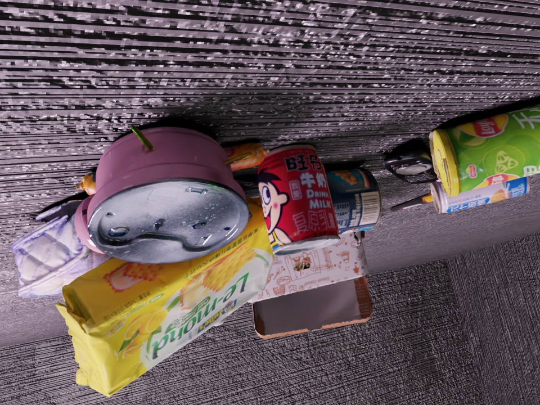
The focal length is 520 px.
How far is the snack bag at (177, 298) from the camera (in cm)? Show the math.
Endpoints: (74, 351), (268, 234)
Real size: about 23.8 cm
Size in the image = sqrt((268 - 74)^2 + (351 - 234)^2) = 227 px
Distance from the camera = focal length * real size / size in the image = 520 * 23.8 / 227 = 54.5 cm
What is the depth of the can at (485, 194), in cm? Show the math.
Endpoints: (432, 196), (528, 191)
Real size: about 14.5 cm
Size in the image = sqrt((528 - 432)^2 + (196 - 191)^2) = 96 px
Distance from the camera = focal length * real size / size in the image = 520 * 14.5 / 96 = 78.5 cm
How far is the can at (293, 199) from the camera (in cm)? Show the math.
Endpoints: (283, 146), (308, 251)
Real size: about 10.3 cm
Size in the image = sqrt((308 - 283)^2 + (251 - 146)^2) = 108 px
Distance from the camera = focal length * real size / size in the image = 520 * 10.3 / 108 = 49.6 cm
